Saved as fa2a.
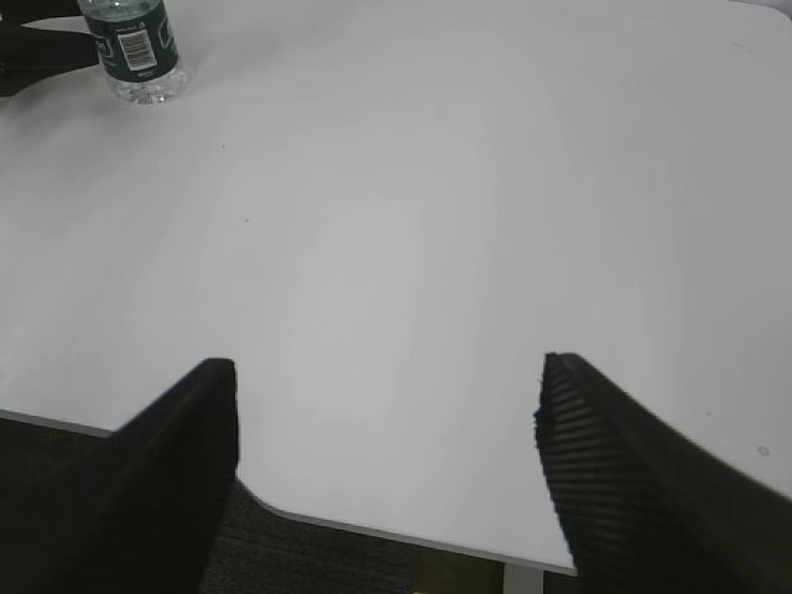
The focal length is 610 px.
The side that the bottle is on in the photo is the left.
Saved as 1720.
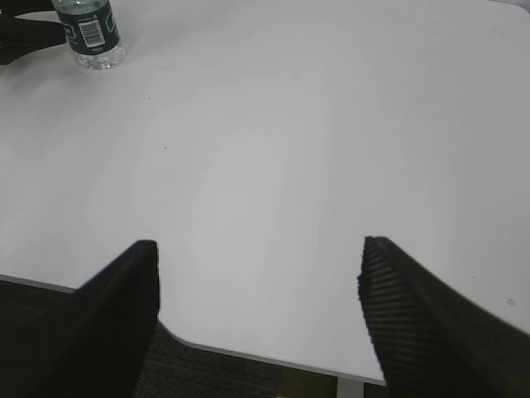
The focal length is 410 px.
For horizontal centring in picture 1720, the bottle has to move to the right.
